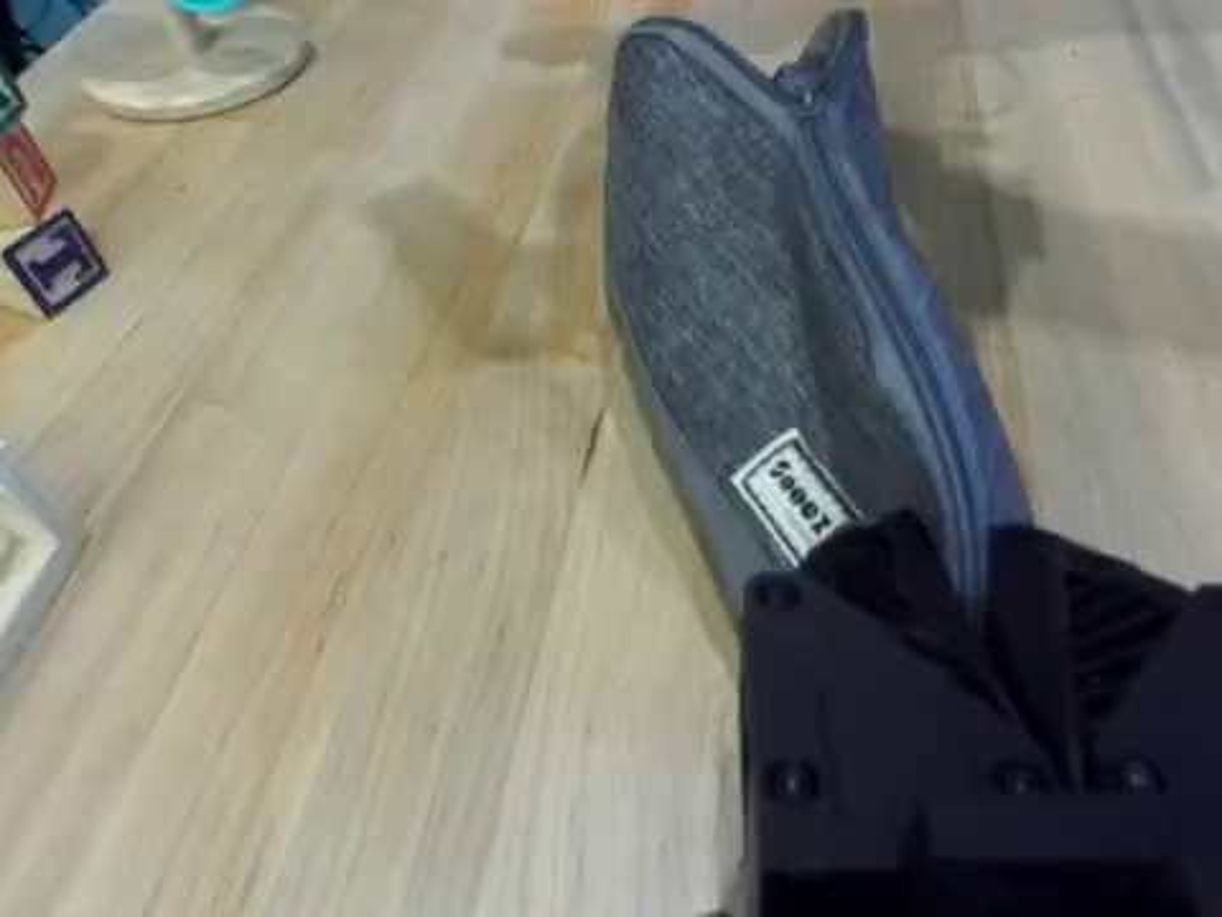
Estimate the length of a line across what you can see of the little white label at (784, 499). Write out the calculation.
Real size: about 2.1 cm
Edges: (757, 519), (826, 471)
Size in pixels = sqrt((826 - 757)^2 + (519 - 471)^2) = 84 px
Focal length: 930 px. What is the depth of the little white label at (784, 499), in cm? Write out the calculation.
Depth = focal length * real size / size in pixels = 930 * 2.1 / 84 = 23.2 cm
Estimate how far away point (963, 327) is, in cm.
32.0
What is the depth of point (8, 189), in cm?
30.3
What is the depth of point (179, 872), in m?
0.21
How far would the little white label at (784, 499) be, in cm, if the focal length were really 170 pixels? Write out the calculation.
Depth = focal length * real size / size in pixels = 170 * 2.1 / 84 = 4.2 cm
